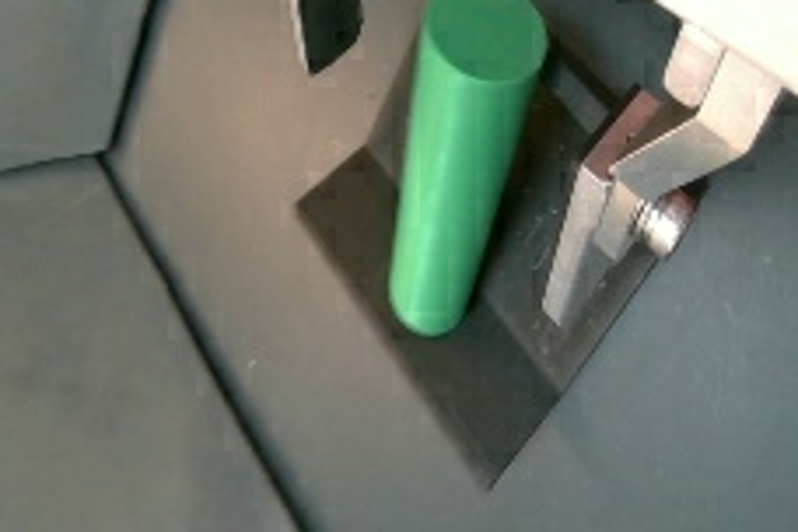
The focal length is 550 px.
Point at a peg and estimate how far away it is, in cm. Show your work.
Position in the image: (460, 152)
Edges: (406, 147), (510, 165)
Size in the image = sqrt((510 - 406)**2 + (165 - 147)**2) = 106 px
Real size ~ 3.0 cm
Distance = focal length * real size / size in the image = 550 * 3.0 / 106 = 15.6 cm
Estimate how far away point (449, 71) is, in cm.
13.4
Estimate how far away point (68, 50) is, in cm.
34.0
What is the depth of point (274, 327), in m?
0.303
